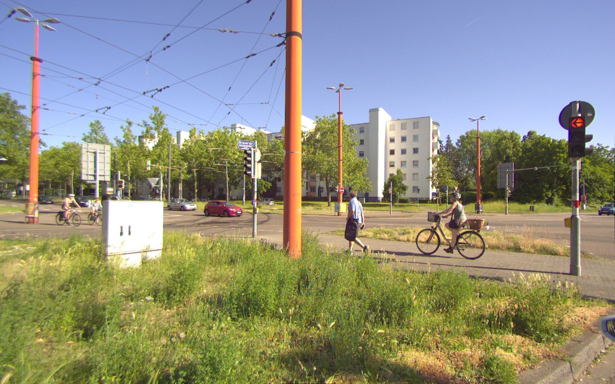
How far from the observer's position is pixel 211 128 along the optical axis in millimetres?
62856

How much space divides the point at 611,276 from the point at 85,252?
1034 cm

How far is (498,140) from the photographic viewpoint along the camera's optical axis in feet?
251

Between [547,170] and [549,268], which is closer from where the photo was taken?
[549,268]

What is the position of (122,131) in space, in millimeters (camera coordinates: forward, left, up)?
(49687, 29587, 9528)

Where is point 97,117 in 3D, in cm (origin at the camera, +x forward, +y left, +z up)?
(5542, 3737, 1292)

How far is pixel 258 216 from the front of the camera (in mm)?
26991

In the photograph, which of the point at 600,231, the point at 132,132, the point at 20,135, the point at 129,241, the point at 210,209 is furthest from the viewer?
the point at 20,135

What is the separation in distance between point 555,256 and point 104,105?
57.0 ft

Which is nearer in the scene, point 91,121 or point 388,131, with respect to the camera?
point 91,121

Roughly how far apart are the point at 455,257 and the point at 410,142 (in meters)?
67.0

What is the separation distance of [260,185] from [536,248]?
67.0 meters

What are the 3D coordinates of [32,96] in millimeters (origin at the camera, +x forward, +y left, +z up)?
(19967, 17568, 5982)

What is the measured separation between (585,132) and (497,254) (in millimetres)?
3435

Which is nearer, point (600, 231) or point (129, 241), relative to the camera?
point (129, 241)

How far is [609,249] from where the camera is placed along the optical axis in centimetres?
966

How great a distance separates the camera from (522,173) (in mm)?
57557

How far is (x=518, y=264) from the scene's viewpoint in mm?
7282

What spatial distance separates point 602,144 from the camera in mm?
68685

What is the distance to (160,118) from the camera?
45375mm

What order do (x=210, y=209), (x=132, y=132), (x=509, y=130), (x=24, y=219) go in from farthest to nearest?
(x=509, y=130)
(x=132, y=132)
(x=210, y=209)
(x=24, y=219)

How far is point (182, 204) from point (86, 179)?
10.2 meters

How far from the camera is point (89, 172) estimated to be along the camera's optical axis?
29.3 m
